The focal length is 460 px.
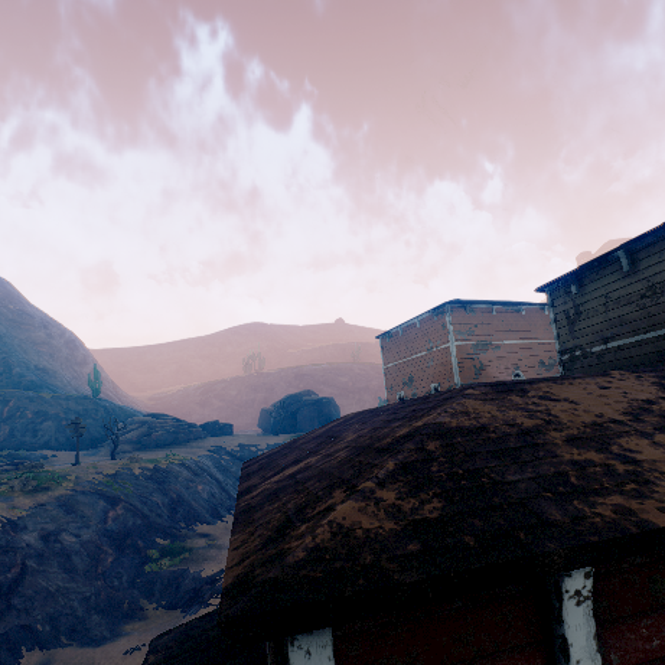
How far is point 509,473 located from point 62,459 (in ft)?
166

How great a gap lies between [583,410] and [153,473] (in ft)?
112

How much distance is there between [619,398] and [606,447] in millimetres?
1217

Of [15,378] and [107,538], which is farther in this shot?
[15,378]

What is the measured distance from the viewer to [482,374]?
2345 centimetres

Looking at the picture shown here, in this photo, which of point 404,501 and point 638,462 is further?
point 638,462

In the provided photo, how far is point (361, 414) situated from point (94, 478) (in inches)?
1119

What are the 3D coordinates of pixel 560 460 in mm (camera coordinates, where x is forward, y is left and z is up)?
(2615, -1369, -774)

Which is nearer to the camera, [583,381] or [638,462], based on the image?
[638,462]

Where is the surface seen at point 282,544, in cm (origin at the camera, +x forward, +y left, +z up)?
(212, 22, -98)

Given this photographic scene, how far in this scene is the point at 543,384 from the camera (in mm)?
4243

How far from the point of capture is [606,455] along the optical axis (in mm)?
2661

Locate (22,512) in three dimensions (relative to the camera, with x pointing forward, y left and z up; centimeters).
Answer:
(2445, 1523, -905)

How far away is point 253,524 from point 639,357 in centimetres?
1021

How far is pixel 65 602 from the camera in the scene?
21.6 meters

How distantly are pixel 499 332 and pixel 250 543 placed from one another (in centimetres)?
2404

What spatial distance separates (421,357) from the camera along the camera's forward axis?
85.1ft

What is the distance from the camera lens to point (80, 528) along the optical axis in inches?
986

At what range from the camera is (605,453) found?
2682mm

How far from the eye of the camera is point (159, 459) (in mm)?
35788

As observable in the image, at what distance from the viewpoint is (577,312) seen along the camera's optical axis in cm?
1176

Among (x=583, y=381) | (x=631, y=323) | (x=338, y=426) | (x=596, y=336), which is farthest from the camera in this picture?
(x=596, y=336)

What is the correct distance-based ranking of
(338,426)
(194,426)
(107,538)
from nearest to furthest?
1. (338,426)
2. (107,538)
3. (194,426)
